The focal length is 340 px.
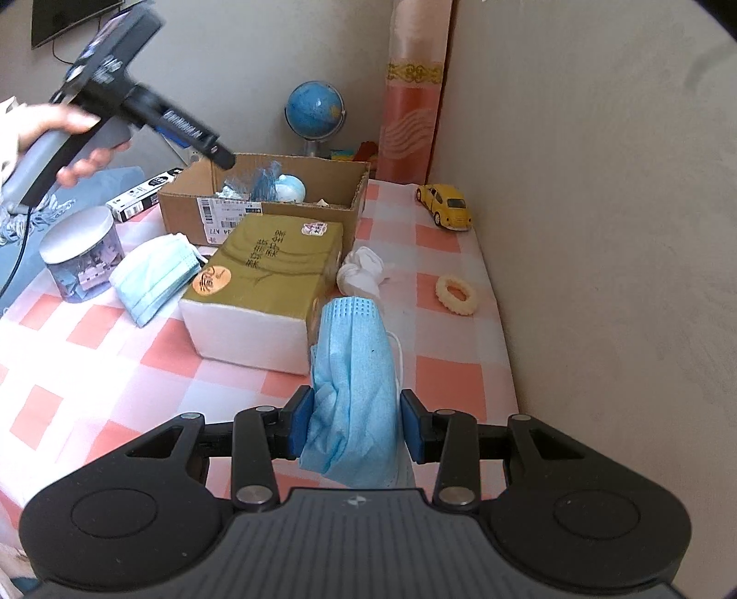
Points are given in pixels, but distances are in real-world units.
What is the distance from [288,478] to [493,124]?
0.461m

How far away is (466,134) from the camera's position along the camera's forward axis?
529 mm

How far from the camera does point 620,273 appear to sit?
15.2 cm

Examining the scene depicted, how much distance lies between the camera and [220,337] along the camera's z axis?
9.13 inches

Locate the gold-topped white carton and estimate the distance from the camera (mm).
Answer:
(267, 277), 236 mm

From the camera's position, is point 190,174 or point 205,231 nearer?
point 205,231

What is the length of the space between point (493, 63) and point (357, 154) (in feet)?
2.708

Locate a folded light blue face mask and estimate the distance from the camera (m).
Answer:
[353,369], 0.129 m

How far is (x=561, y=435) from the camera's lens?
0.076m

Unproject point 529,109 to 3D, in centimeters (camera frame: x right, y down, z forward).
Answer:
(17.2, -20.9, 27.1)

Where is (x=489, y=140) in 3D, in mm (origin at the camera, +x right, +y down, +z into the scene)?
(176, -238, 401)

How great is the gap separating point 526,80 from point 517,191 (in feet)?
0.432

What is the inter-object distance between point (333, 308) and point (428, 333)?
160 millimetres

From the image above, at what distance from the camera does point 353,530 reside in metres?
0.048

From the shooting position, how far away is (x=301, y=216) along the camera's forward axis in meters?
0.319

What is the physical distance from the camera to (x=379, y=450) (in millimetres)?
115

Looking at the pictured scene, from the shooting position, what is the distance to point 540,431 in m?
0.079

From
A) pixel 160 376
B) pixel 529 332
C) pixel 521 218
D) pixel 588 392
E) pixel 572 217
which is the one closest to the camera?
pixel 588 392

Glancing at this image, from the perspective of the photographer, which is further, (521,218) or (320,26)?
(320,26)
